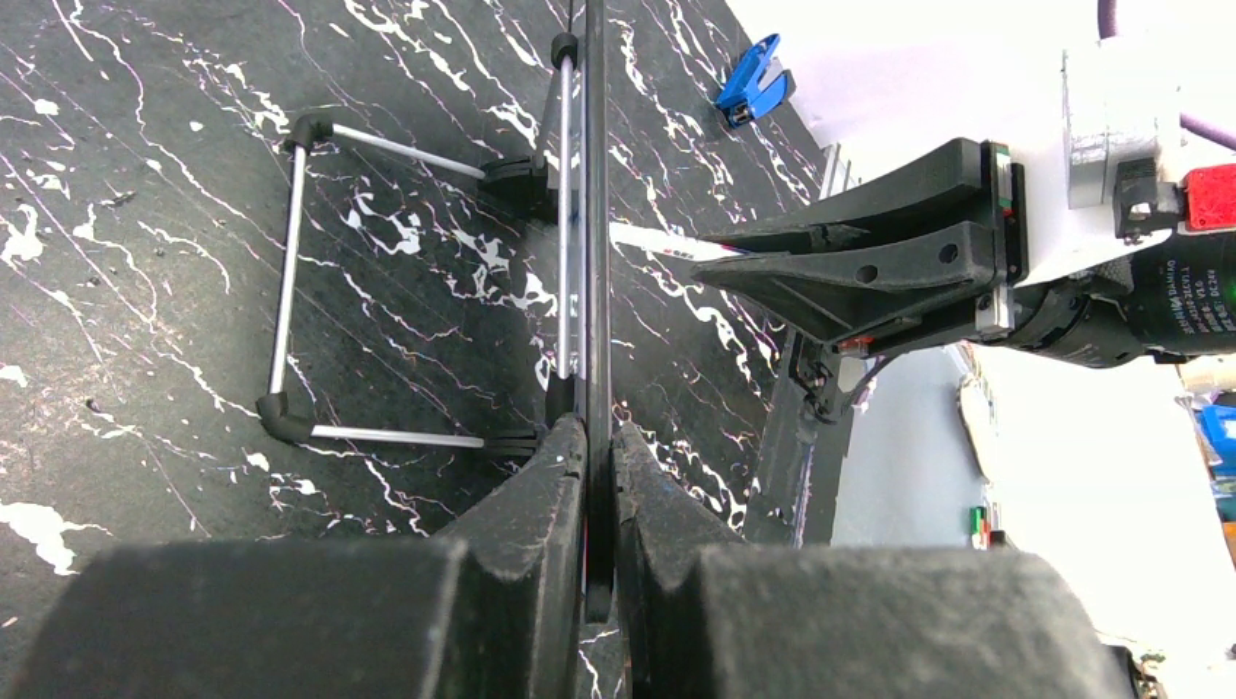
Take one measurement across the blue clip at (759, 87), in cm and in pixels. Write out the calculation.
Actual size: about 6.1 cm
Endpoints: (739, 59), (774, 107)
Size in the image = sqrt((774 - 739)^2 + (107 - 59)^2) = 59 px
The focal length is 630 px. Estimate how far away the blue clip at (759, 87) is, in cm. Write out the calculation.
Depth = focal length * actual size / size in the image = 630 * 6.1 / 59 = 65.1 cm
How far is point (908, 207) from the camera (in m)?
0.256
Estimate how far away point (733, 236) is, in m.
0.296
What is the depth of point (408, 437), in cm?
30.1
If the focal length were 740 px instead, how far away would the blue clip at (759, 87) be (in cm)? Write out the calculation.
Depth = focal length * actual size / size in the image = 740 * 6.1 / 59 = 76.5 cm
